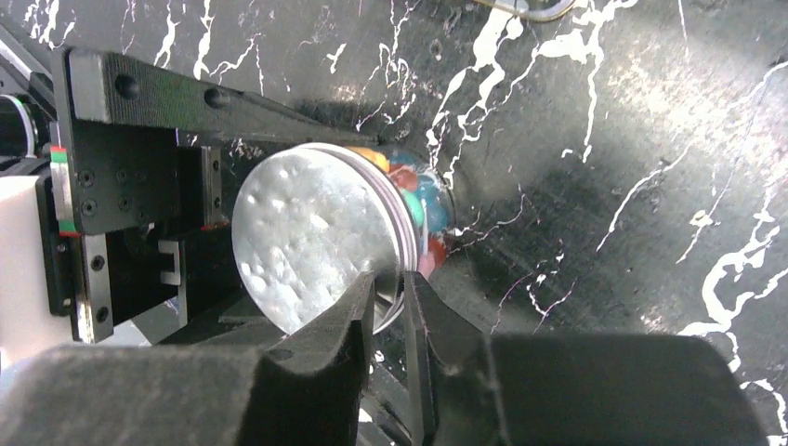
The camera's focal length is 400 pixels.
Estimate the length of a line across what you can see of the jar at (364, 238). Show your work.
Physical size ≈ 9.6 cm
Opposite edges: (232, 238), (442, 238)
Size in pixels = 442 − 232 = 210 px
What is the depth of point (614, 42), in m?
0.157
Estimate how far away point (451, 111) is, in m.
0.192
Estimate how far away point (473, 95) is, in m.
0.186
